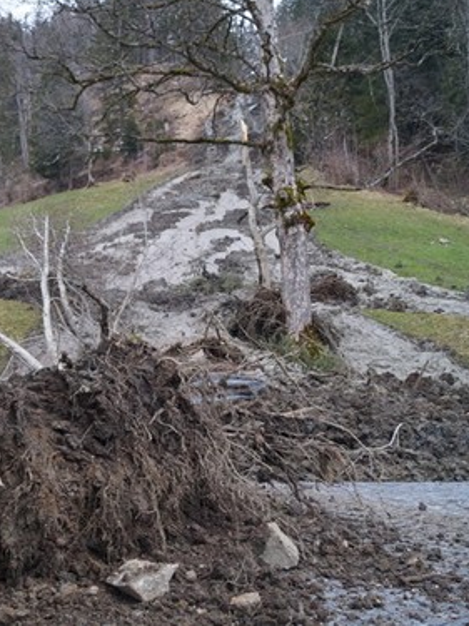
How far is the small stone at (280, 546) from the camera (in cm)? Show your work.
Opposite edges: (274, 522), (274, 569)
Physical size ≈ 28.6 cm
Size in pixels = 569 - 522 = 47 px
Focal length ≈ 790 px
Distance = focal length · physical size / size in pixels = 790 · 28.6 / 47 = 480.7 cm
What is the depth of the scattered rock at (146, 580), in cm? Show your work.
Opposite edges: (105, 578), (170, 586)
Physical size ≈ 36.3 cm
Size in pixels = √((170 - 105)² + (586 - 578)²) = 65 px
Distance = focal length · physical size / size in pixels = 790 · 36.3 / 65 = 441.2 cm
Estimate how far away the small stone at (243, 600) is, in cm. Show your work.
Opposite edges: (228, 602), (262, 599)
Physical size ≈ 17.8 cm
Size in pixels = √((262 - 228)² + (602 - 599)²) = 34 px
Distance = focal length · physical size / size in pixels = 790 · 17.8 / 34 = 413.6 cm
